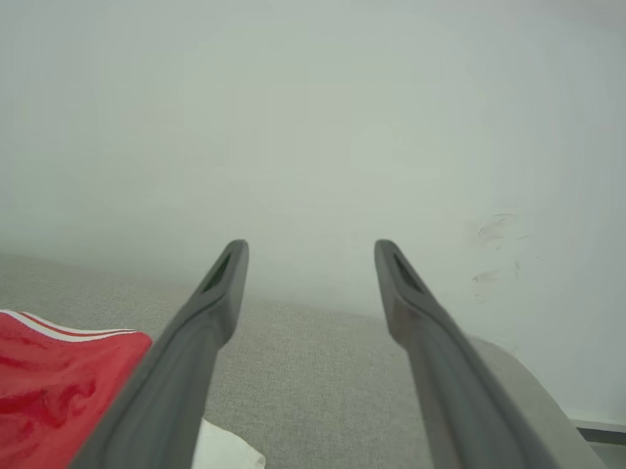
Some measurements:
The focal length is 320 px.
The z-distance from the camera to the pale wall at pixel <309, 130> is 524 millimeters.
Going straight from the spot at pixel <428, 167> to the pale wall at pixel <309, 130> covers 208 millimeters.
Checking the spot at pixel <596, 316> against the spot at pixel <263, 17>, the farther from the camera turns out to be the spot at pixel <596, 316>.
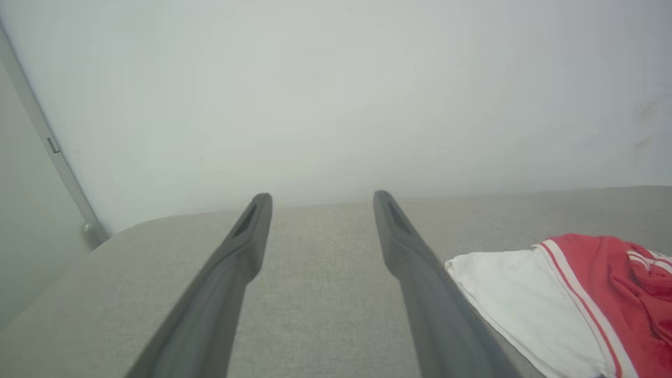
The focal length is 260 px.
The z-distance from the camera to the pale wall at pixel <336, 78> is 521 millimeters.
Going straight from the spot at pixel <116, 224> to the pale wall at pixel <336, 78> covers 683 millimeters.
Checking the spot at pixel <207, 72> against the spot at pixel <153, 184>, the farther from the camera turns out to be the spot at pixel <153, 184>.
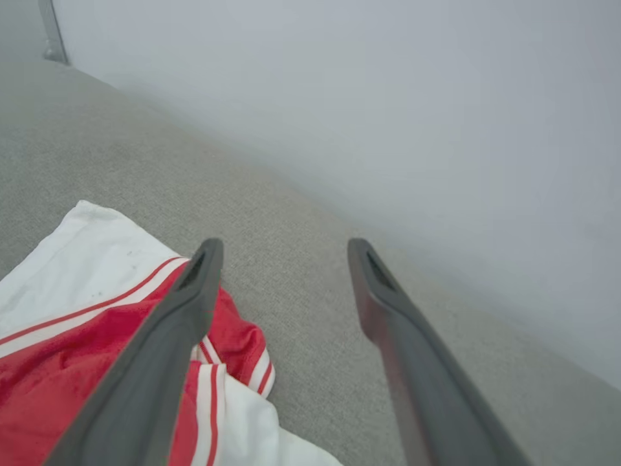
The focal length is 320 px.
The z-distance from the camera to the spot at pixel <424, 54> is 389 millimeters.
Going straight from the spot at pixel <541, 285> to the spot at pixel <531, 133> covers 215 millimeters.
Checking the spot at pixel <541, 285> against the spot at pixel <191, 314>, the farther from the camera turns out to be the spot at pixel <541, 285>.
